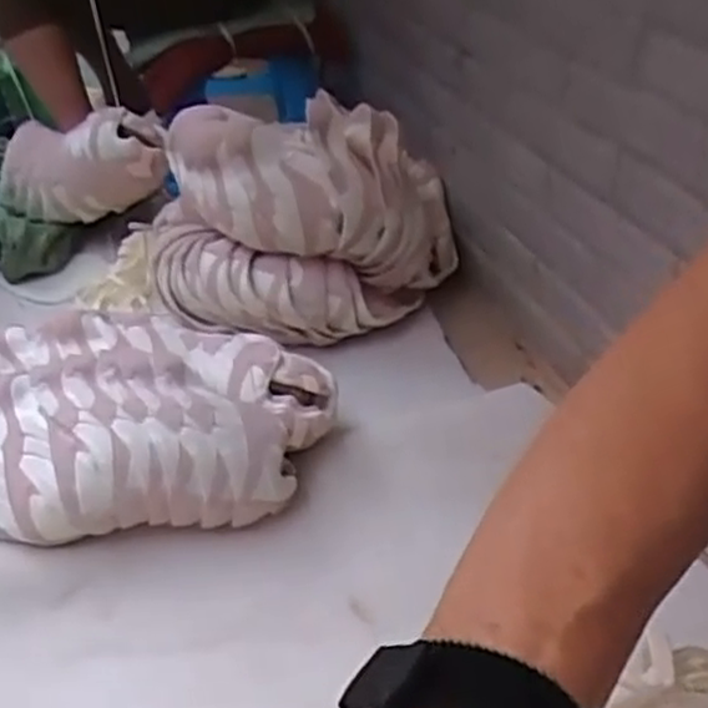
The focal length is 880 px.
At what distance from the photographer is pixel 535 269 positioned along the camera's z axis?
123.7cm

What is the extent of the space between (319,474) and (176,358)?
0.21m

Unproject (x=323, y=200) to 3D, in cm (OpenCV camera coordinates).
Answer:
(-4.0, -20.3, 115.5)

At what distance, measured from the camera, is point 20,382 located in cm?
97.4

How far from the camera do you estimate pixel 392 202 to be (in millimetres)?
1143

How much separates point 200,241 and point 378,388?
1.247ft

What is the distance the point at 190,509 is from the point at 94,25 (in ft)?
3.84

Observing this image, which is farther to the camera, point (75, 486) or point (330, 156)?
point (330, 156)

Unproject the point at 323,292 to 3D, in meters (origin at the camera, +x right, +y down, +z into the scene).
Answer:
(-0.044, -0.088, 1.252)

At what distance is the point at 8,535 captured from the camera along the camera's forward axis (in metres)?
0.93

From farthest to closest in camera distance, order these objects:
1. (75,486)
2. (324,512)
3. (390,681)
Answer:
(324,512) → (75,486) → (390,681)

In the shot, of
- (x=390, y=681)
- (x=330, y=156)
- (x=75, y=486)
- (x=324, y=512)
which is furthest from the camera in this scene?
(x=330, y=156)

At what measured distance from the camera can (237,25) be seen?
159.3 centimetres

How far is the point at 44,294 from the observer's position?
146.7cm

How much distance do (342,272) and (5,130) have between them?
3.020 ft

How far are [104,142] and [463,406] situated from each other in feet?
2.51

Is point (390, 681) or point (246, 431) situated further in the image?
point (246, 431)

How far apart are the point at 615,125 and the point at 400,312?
48.1cm

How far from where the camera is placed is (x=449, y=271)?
139.4 cm

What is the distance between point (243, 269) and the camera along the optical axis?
48.60 inches

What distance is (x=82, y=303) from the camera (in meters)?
1.43

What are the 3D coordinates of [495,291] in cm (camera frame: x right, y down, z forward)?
(23.4, -10.5, 146.9)

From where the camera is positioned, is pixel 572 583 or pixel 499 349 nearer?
pixel 572 583
